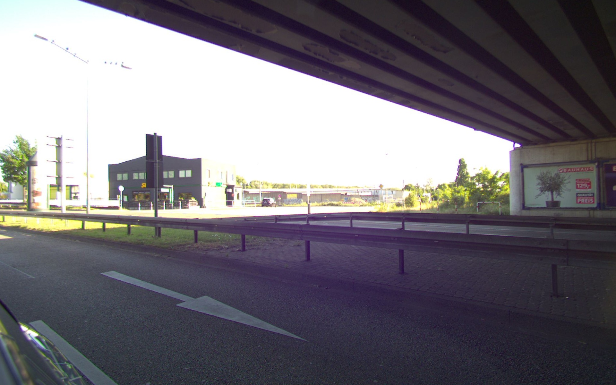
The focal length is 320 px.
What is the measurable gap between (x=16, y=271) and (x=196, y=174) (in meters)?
42.6

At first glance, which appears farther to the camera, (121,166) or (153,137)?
(121,166)

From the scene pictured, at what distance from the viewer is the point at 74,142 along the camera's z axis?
21.8 meters

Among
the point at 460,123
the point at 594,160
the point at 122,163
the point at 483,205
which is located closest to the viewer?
the point at 460,123

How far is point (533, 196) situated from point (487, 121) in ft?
28.5

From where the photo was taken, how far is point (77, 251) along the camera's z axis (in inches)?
370

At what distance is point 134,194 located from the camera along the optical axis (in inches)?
2027

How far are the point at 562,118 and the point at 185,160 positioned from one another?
44942 mm

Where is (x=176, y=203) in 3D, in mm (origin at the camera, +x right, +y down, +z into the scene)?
(-18499, 1698, 46838)

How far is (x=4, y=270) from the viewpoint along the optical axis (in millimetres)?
6862

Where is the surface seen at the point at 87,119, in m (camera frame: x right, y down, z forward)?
(-12.93, -4.18, 19.22)

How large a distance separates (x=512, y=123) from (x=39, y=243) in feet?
71.9

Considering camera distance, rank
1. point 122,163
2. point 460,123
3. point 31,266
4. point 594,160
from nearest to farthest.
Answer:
1. point 31,266
2. point 460,123
3. point 594,160
4. point 122,163

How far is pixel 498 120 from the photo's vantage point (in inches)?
602

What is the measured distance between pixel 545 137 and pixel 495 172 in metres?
30.7

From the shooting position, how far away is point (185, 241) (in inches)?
366

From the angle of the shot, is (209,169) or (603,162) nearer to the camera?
(603,162)

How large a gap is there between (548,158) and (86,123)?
93.7 ft

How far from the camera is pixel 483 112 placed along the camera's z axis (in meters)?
14.0

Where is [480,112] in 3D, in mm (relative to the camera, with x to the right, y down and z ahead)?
(7752, -3345, 13993)

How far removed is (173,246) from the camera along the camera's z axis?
861 centimetres

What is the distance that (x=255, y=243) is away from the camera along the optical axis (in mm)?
8955

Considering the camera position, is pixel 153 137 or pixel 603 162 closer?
pixel 153 137
